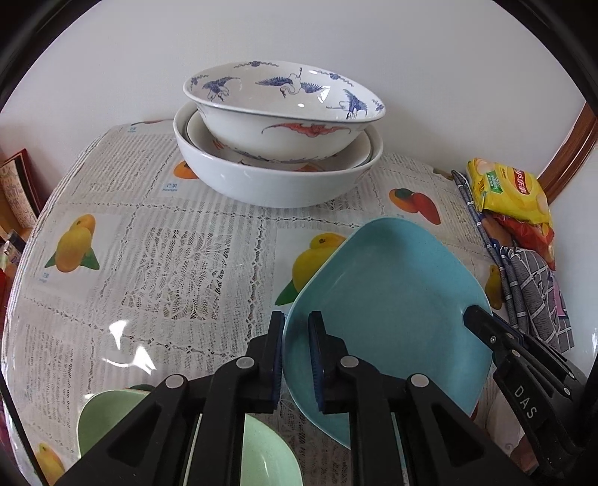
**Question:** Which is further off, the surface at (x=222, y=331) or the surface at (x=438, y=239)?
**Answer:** surface at (x=438, y=239)

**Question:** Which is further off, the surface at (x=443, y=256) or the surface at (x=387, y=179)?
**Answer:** surface at (x=387, y=179)

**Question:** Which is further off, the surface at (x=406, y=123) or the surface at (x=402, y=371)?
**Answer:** surface at (x=406, y=123)

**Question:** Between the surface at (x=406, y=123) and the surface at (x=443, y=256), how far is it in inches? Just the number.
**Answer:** 10.1

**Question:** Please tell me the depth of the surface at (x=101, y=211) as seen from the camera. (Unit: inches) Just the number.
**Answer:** 6.7

